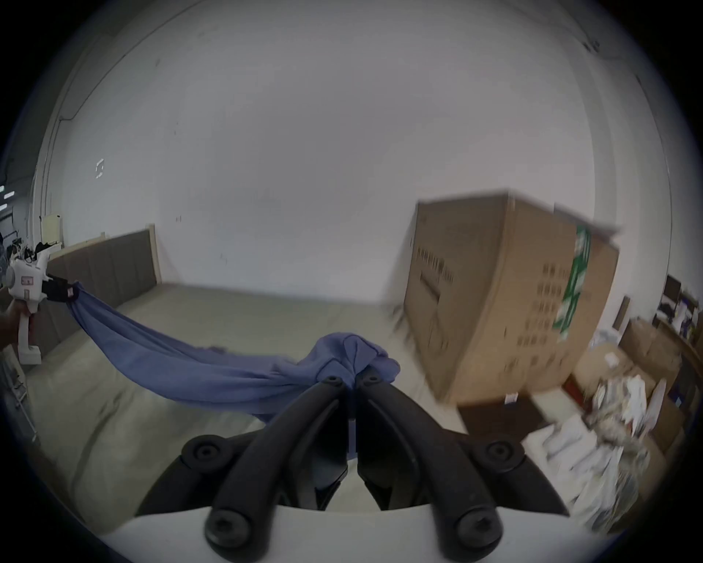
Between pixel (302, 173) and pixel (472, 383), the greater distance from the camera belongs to pixel (302, 173).
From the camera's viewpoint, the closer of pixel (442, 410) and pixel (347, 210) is pixel (442, 410).
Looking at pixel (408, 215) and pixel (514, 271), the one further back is pixel (408, 215).
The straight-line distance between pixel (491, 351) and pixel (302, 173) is 0.93 m.
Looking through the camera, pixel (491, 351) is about 0.36 m away.
